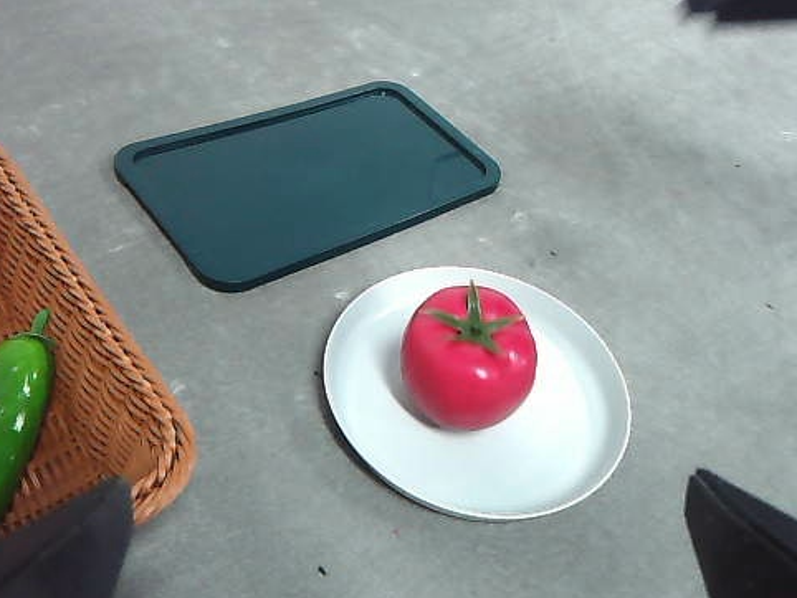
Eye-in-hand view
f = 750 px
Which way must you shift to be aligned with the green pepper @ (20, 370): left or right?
left
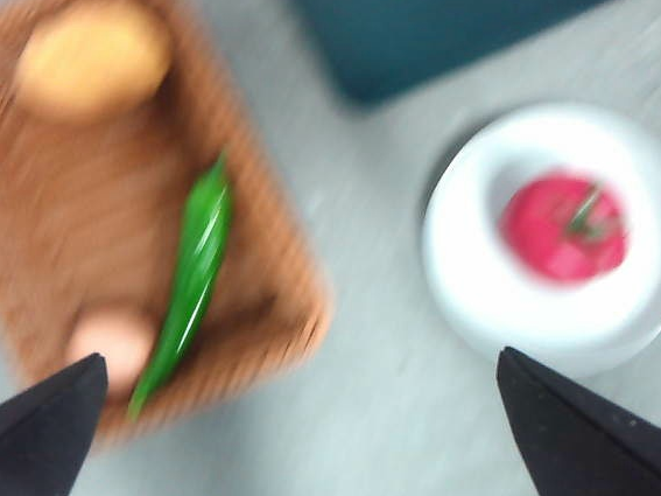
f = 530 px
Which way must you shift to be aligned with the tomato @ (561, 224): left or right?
right
